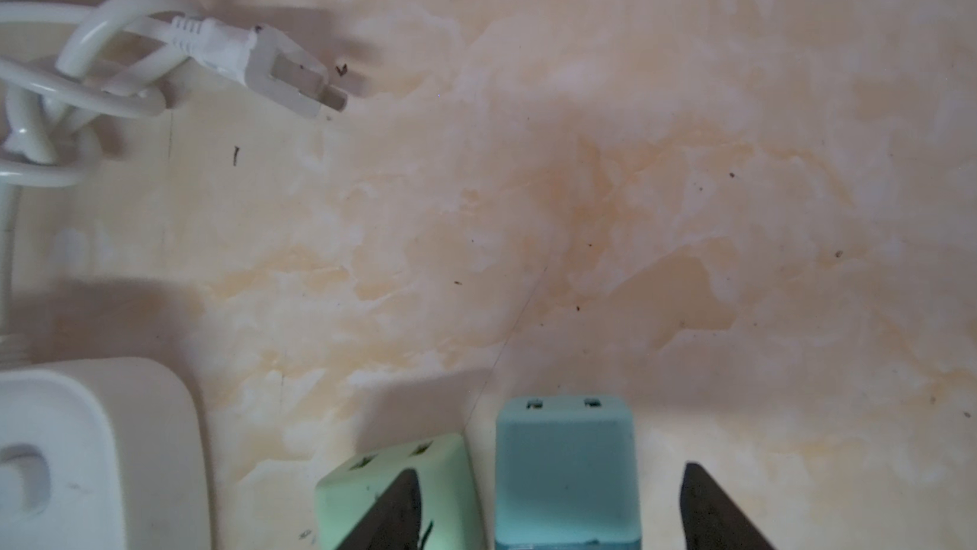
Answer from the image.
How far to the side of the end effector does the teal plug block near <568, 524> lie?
Compared with the fingertips, the teal plug block near <568, 524> sits off to the side by 0.3 in to the right.
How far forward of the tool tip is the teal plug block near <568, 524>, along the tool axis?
Looking down the gripper's axis, the fingertips are behind the teal plug block near <568, 524> by 0.2 in.
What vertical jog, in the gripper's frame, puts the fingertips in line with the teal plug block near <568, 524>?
In end-effector coordinates, the vertical delta from the gripper's pointing axis to the teal plug block near <568, 524> is 0.8 in down.
